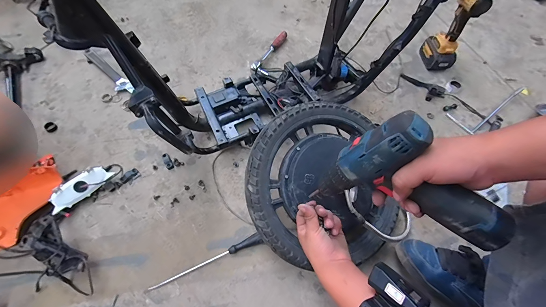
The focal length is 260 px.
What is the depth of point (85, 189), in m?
0.64
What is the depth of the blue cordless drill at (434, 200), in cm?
31.8
